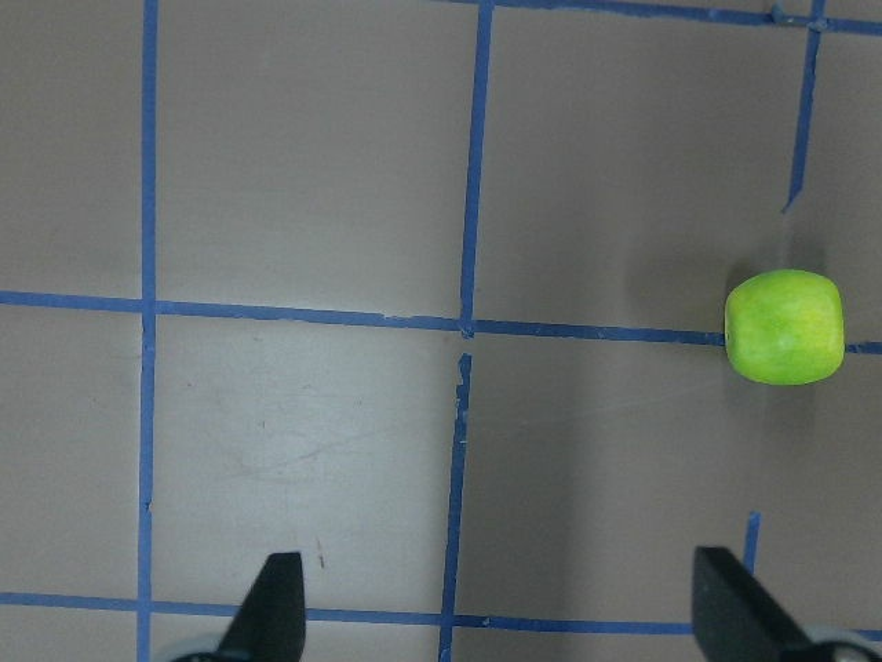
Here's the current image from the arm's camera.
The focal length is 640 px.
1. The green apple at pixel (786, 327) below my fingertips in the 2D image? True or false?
False.
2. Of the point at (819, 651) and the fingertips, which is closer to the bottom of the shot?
The point at (819, 651).
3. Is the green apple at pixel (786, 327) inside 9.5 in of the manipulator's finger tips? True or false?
False.
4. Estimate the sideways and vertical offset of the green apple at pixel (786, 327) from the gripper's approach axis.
Right 8.6 in and up 1.2 in.
